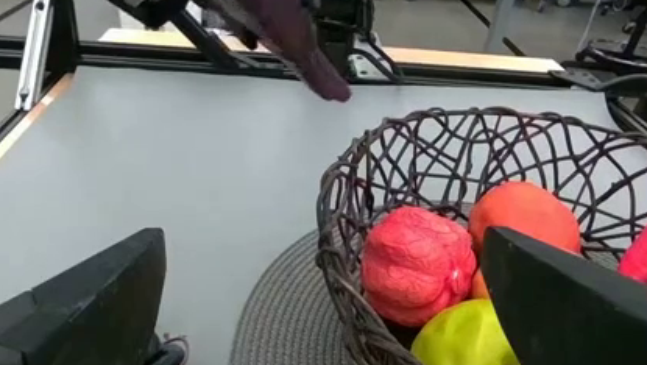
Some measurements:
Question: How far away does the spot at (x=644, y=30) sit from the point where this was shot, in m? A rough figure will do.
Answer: 3.22 m

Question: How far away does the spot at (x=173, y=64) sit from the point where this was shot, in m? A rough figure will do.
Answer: 0.65 m

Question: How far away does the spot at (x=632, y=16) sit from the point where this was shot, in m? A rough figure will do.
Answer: 3.37 m

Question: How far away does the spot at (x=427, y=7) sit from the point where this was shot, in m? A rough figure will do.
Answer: 3.74 m

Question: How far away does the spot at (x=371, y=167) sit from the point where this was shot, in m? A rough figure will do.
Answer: 0.36 m

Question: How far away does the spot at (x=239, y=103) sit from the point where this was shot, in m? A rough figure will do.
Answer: 0.59 m

